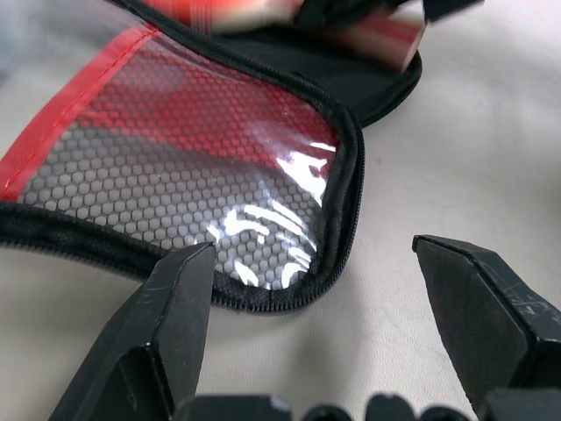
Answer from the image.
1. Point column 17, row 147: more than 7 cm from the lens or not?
Yep.
